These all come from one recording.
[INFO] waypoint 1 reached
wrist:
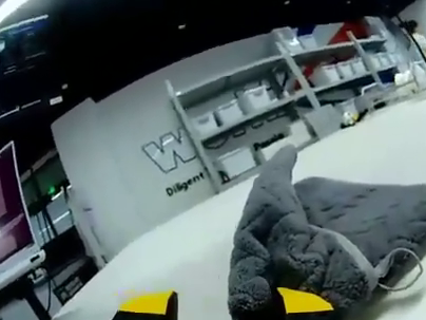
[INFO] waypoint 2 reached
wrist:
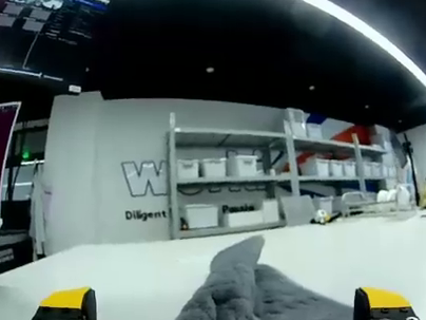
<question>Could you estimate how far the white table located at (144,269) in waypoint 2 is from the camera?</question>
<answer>0.49 m</answer>
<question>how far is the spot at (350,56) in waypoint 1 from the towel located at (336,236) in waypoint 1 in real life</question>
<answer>4.42 m</answer>
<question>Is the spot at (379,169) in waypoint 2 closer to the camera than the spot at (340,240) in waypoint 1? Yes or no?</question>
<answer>no</answer>
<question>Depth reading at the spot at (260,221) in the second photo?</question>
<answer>2.66 m</answer>
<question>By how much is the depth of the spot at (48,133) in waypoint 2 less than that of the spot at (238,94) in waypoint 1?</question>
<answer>0.73 m</answer>
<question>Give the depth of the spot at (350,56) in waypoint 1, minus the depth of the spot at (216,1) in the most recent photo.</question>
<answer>1.35 m</answer>
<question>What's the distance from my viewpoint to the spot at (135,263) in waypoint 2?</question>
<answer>0.57 m</answer>
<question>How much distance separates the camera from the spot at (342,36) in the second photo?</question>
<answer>2.23 m</answer>
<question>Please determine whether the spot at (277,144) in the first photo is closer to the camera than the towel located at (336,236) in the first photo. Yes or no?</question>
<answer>no</answer>
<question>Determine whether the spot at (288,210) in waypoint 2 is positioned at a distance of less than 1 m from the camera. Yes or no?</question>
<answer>no</answer>
